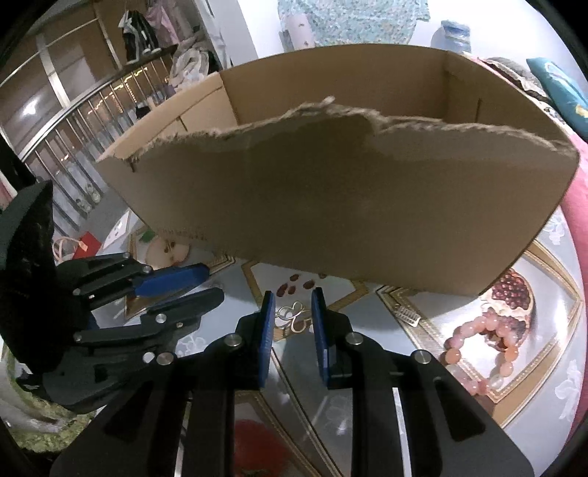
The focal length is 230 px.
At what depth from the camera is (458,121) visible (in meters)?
0.148

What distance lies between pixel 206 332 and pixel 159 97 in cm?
289.2

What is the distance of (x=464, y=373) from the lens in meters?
0.085

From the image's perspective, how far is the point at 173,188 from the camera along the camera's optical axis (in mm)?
119

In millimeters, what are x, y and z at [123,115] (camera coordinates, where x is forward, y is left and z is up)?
(1646, 1820, 1384)

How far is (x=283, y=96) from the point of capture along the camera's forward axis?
0.832ft

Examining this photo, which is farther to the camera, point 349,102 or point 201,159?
point 349,102

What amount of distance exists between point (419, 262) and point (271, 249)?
8.9 cm

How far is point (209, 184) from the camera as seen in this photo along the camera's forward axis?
0.104m

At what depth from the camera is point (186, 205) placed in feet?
0.430

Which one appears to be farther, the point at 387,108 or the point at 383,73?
the point at 387,108

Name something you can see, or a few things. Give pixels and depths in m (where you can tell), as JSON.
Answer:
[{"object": "silver looped ornament", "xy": [292, 315], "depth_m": 0.140}, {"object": "cardboard box", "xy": [348, 206], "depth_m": 0.087}, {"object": "pink beaded bracelet", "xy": [477, 352]}]

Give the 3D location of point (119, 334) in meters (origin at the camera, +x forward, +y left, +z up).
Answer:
(0.094, 0.098, -0.052)

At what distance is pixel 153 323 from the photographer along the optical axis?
0.110 meters

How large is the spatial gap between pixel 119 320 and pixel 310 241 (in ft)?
0.682

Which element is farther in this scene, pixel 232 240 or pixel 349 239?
pixel 232 240

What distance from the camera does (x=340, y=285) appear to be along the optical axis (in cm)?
14.4

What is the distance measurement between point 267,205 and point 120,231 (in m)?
0.286
